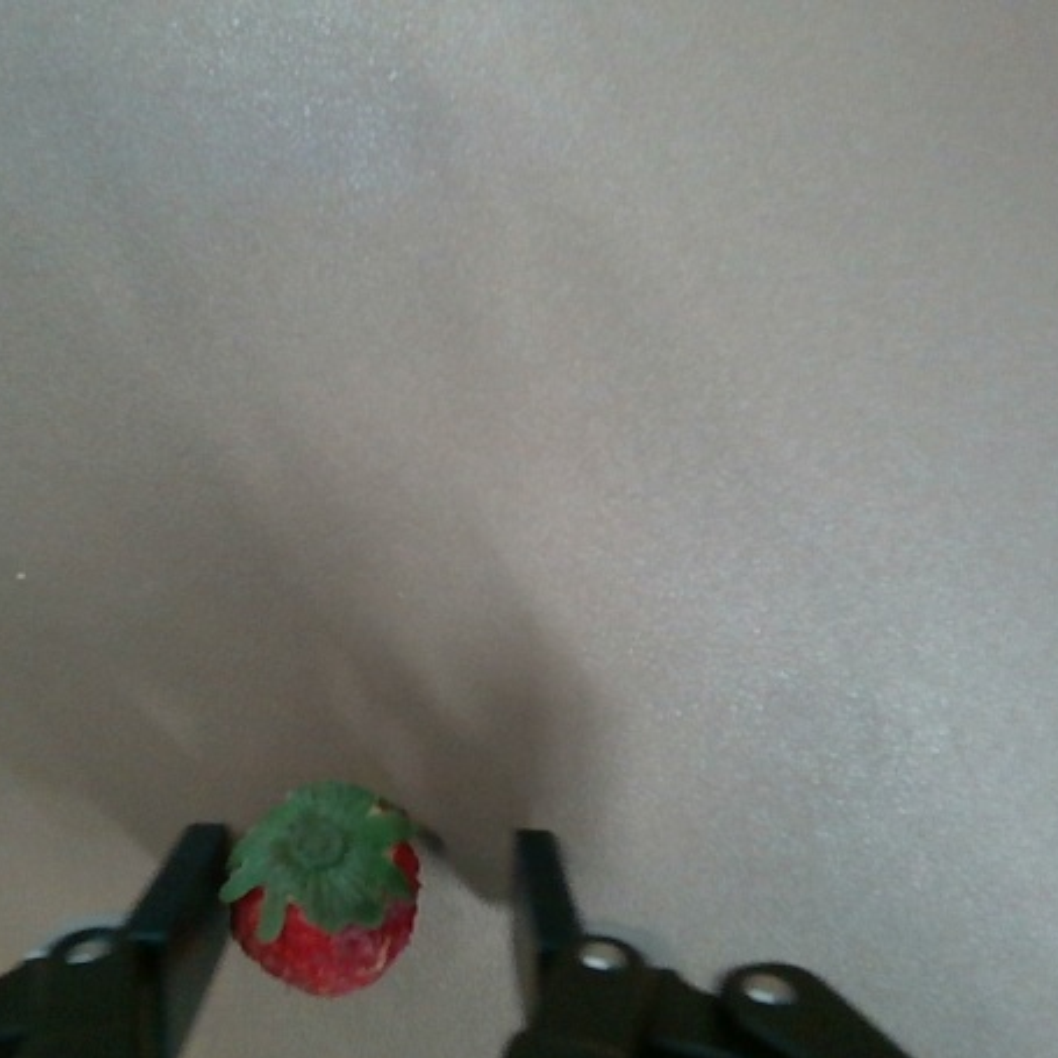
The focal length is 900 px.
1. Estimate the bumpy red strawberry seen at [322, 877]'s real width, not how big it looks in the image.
0.03 m
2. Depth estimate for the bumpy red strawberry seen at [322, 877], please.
0.14 m
